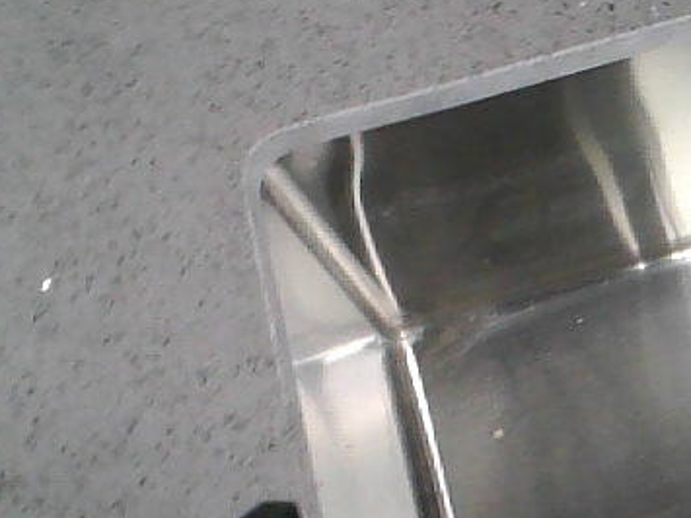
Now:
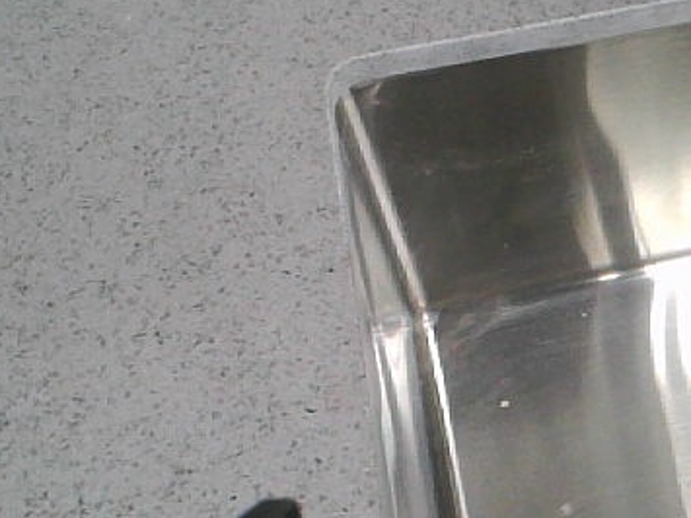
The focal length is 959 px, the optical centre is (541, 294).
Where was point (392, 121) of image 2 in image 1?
[332, 177]
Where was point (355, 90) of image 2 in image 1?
[281, 159]
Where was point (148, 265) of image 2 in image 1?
[52, 444]
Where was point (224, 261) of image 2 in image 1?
[141, 433]
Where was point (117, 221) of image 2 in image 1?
[9, 382]
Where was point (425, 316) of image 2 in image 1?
[402, 334]
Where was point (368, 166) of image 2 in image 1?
[314, 224]
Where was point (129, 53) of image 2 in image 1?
[0, 135]
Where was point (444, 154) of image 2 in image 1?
[403, 200]
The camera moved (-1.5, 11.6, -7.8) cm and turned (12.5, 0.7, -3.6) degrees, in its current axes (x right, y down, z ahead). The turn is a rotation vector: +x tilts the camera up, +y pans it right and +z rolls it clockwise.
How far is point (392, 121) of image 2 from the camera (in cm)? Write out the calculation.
In image 1: (332, 177)
Lens distortion: small
Without the rotation = (332, 177) rotated by (-12.5, -0.7, 3.6) degrees = (322, 374)
Parallax in y = 374 - 121 = 253 px
Pixels from centre = 374 - 294 = 80 px
Depth = (focal length * move down - pixels from centre * move ahead) / parallax = (959 * 11.6 - 80 * (-7.8)) / 253 = (11124.4 - (-624)) / 253 = 11748.4 / 253 = 46.4 cm
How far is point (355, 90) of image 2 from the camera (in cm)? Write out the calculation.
In image 1: (281, 159)
Lens distortion: small
Without the rotation = (281, 159) rotated by (-12.5, -0.7, 3.6) degrees = (273, 353)
Parallax in y = 353 - 90 = 263 px
Pixels from centre = 353 - 294 = 59 px
Depth = (focal length * move down - pixels from centre * move ahead) / parallax = (959 * 11.6 - 59 * (-7.8)) / 263 = (11124.4 - (-460.2)) / 263 = 11584.6 / 263 = 44.0 cm
